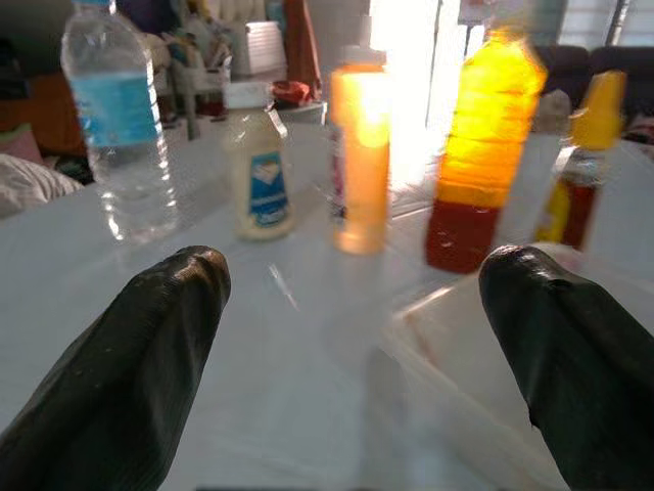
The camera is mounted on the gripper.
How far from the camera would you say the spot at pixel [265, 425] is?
About 8.8 in from the camera.

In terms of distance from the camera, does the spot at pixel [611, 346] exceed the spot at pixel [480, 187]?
no

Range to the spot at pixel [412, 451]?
About 8.4 in from the camera.

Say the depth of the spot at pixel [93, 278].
Roughly 13.7 in.

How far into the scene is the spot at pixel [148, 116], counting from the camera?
About 14.4 in from the camera.

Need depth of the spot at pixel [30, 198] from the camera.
I'd say 34.7 in.

